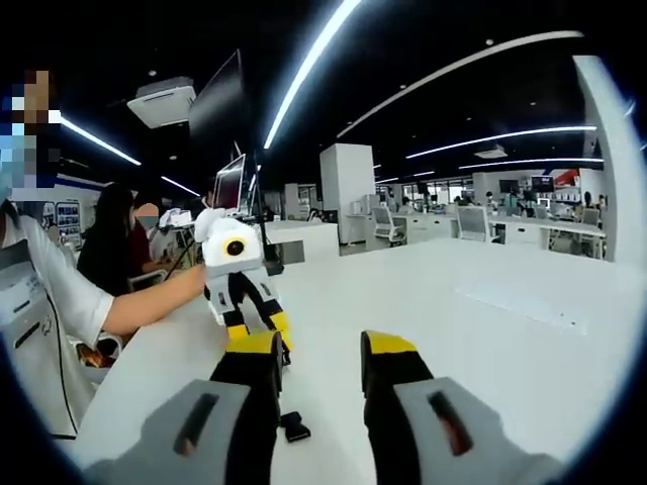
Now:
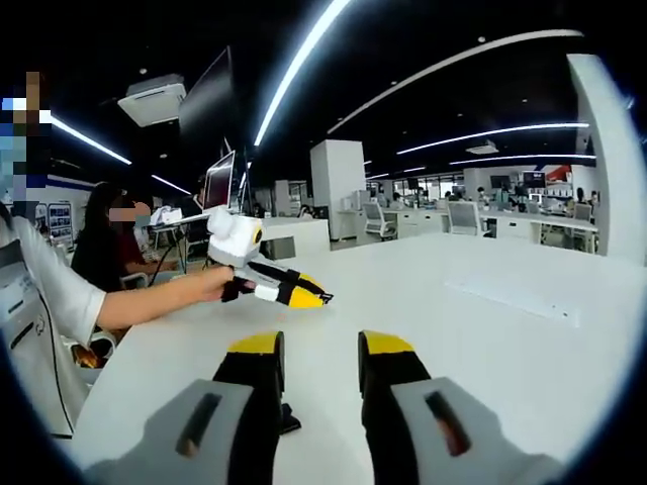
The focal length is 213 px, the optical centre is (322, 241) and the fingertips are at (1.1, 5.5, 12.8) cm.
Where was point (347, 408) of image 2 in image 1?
[351, 413]
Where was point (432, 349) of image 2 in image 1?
[440, 354]
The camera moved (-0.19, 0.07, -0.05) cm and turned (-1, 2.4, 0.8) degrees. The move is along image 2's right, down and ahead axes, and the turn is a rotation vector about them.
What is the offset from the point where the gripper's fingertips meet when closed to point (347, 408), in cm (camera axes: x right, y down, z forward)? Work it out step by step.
Match in image 1: (351, 413)
Lens distortion: too large to triangulate
Estimated depth ≈ 13.7 cm
Right of the camera ≈ 2.1 cm
Down from the camera ≈ 14.0 cm
Offset = (right, down, depth) − fingertips = (2.1, 14.0, 13.7) − (1.1, 5.5, 12.8) = (1.0, 8.5, 0.9) cm
Between the fingers? no
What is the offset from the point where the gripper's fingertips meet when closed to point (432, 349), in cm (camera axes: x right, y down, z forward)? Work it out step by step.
Match in image 1: (440, 354)
Lens distortion: too large to triangulate
Estimated depth ≈ 19.6 cm
Right of the camera ≈ 12.4 cm
Down from the camera ≈ 12.2 cm
Offset = (right, down, depth) − fingertips = (12.4, 12.2, 19.6) − (1.1, 5.5, 12.8) = (11.3, 6.7, 6.8) cm
Between the fingers? no
